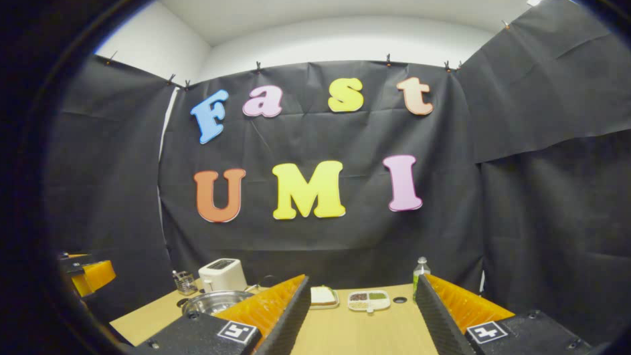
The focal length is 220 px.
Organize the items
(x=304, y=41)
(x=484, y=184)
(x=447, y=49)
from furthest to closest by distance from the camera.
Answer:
1. (x=304, y=41)
2. (x=447, y=49)
3. (x=484, y=184)

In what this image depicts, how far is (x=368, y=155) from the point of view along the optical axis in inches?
42.69

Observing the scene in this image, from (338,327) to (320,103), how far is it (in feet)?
4.088

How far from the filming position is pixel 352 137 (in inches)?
44.64

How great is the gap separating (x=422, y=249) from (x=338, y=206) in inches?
19.41

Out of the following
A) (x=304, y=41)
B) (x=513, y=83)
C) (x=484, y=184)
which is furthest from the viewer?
(x=304, y=41)

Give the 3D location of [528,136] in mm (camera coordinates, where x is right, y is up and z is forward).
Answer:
(845, 230, 537)

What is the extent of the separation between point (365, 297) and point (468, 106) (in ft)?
4.293

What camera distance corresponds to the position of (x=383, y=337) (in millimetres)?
430

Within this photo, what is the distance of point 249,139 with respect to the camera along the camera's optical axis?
1164mm

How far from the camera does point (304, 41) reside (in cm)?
147.2

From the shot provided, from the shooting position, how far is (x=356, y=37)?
54.68 inches

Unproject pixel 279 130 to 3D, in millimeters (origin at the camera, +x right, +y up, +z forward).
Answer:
(-211, 298, 1182)

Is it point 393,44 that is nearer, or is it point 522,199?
point 522,199

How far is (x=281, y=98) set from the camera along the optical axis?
4.094 ft

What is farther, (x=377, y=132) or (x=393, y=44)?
(x=393, y=44)

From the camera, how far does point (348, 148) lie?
1.124m

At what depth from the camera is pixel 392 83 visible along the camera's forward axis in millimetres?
1172

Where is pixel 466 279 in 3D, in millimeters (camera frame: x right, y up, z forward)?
(784, -623, 814)

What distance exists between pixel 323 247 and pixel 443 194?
691mm

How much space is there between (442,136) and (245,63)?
1531 mm

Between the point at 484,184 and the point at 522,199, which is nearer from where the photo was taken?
the point at 522,199

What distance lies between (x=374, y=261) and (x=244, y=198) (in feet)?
2.470
